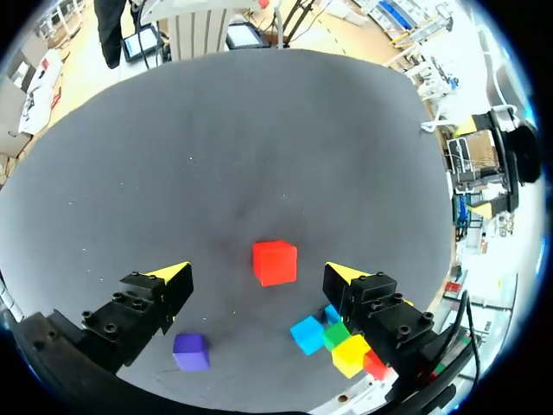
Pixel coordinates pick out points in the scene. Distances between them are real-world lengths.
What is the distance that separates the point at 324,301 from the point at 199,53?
25.51 inches

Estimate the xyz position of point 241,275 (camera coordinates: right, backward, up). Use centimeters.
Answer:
(-2.1, -15.5, -6.7)

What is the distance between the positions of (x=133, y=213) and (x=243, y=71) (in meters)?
0.183

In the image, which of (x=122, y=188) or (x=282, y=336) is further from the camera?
(x=282, y=336)

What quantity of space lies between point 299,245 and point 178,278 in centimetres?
11.7

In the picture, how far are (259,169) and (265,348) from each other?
0.640ft

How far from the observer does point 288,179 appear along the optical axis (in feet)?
0.563

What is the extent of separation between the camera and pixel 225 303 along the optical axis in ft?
0.490

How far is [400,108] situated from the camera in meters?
0.251

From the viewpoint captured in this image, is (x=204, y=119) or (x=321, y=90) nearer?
(x=204, y=119)

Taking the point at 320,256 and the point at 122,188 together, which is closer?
the point at 122,188

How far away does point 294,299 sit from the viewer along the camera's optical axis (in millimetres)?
168

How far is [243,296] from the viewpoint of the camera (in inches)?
6.07

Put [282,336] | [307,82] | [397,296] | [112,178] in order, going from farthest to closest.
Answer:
1. [307,82]
2. [282,336]
3. [112,178]
4. [397,296]

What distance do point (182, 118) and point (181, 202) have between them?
0.079 metres

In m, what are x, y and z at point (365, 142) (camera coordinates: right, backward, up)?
(0.132, -0.207, 0.079)

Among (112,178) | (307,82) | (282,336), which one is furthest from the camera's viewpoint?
(307,82)

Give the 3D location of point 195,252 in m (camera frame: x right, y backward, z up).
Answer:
(-0.060, -0.145, -0.043)

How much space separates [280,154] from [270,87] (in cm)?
8.0

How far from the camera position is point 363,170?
201mm

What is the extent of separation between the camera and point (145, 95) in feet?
0.442

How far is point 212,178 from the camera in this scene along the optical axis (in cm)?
15.3

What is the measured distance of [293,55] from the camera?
185 mm
